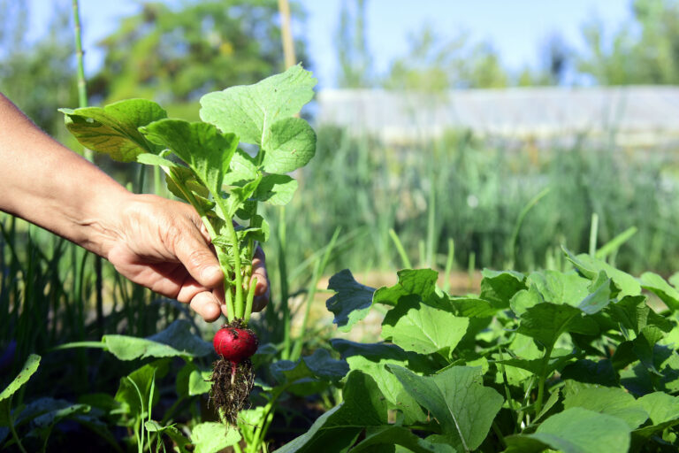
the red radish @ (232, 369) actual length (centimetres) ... 3.5
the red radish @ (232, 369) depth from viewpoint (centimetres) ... 27.9
